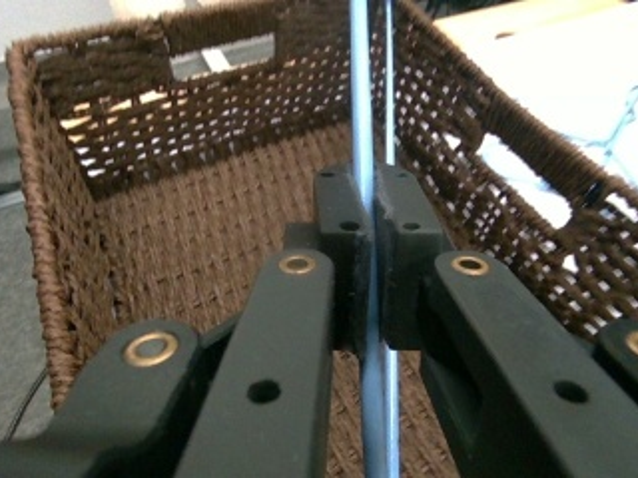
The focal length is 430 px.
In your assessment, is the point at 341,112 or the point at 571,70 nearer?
the point at 341,112

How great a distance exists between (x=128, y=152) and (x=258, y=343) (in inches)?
12.53

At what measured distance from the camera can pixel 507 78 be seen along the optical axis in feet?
1.533

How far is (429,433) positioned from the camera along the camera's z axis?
0.794 ft

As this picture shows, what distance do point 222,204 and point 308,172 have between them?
75 millimetres

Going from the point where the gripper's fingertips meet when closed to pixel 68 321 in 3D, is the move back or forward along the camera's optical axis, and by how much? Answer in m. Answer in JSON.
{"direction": "forward", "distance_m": 0.050}

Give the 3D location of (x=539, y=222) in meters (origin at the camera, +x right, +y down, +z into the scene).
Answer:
(0.137, -0.011, 0.264)

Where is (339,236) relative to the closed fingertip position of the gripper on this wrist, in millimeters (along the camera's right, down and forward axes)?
(-4, 4, -22)

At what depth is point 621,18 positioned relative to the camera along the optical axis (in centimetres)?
56.6

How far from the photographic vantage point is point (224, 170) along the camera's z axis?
14.09 inches

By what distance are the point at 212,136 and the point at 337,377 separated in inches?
8.88

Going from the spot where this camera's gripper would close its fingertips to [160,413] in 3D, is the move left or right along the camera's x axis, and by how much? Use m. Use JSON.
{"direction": "left", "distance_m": 0.027}

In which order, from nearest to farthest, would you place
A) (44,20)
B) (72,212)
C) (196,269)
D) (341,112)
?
(72,212), (196,269), (341,112), (44,20)

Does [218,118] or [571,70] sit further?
[571,70]

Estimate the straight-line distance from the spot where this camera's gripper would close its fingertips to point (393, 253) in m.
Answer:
0.024

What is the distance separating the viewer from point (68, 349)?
0.482 ft

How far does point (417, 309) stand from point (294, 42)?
30.3cm

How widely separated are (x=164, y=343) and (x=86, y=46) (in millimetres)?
275

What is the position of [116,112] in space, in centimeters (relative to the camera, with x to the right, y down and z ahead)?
(-14.3, -9.0, 30.9)

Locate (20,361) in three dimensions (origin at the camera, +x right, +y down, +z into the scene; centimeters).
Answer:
(-62.9, 25.9, 92.4)

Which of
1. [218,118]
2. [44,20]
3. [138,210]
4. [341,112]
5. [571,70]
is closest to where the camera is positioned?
[138,210]

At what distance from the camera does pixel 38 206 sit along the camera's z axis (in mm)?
182

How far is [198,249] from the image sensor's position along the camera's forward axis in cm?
31.0

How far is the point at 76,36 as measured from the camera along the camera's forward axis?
26.7 cm

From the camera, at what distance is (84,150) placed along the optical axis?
31.8 centimetres

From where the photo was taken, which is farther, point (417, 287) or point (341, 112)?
point (341, 112)

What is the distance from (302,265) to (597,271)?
223 mm
